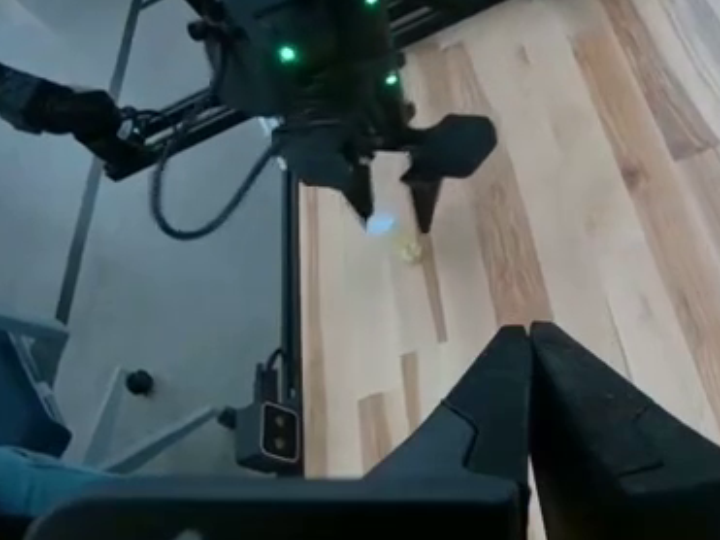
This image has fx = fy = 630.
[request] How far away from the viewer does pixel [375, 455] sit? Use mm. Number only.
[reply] 520
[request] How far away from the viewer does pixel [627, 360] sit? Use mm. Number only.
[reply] 441
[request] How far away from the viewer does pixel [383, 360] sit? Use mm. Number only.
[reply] 559
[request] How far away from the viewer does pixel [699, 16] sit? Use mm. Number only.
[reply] 545
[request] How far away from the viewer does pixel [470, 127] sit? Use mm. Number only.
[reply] 469
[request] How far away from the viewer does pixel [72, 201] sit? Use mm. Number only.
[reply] 2868
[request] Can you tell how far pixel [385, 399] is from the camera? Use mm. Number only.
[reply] 540
